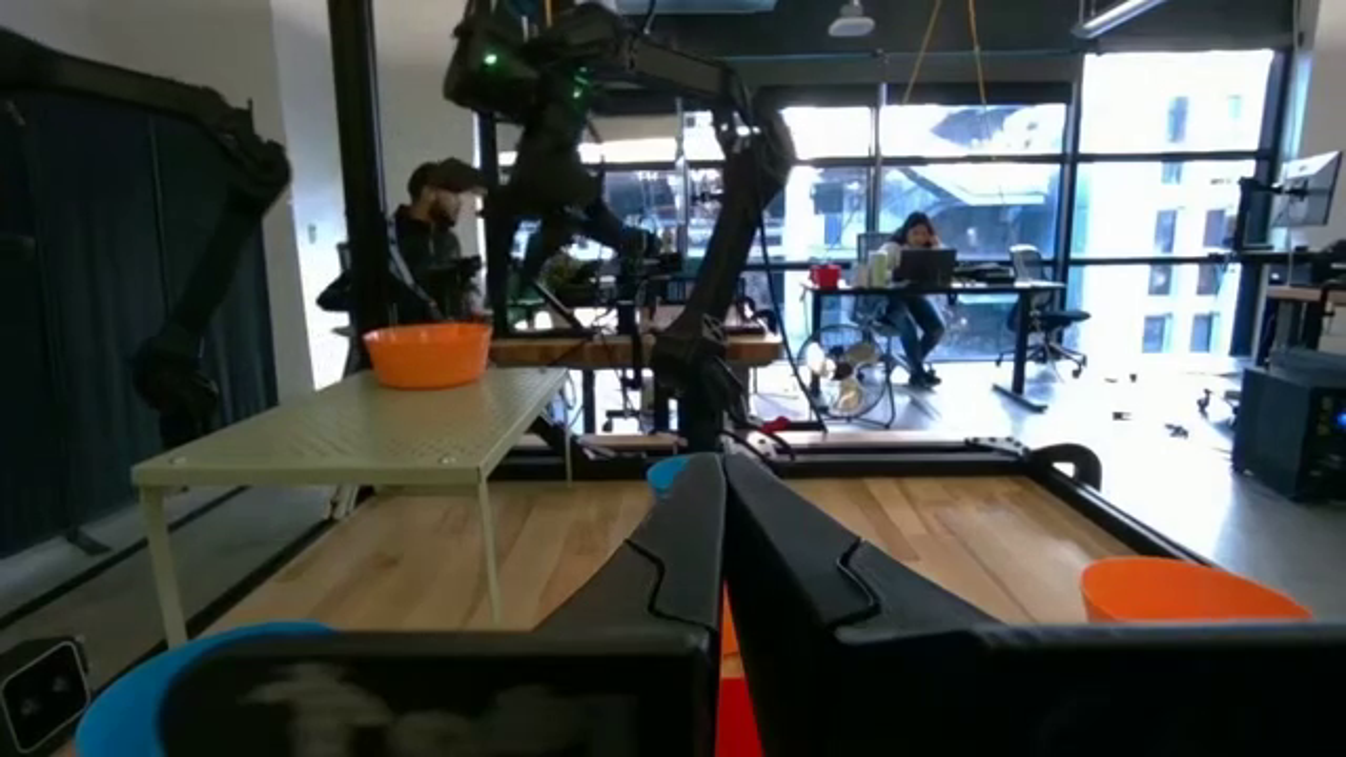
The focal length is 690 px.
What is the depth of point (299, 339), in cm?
338.5
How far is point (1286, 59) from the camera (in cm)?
405.7
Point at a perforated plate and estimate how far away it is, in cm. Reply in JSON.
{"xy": [362, 434], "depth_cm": 47.8}
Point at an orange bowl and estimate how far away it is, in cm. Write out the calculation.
Position in the image: (427, 356)
Endpoints: (371, 356), (486, 356)
Size in pixels = 486 - 371 = 115 px
True size ~ 10.5 cm
Depth = focal length * true size / size in pixels = 690 * 10.5 / 115 = 63.0 cm
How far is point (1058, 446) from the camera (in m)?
0.750
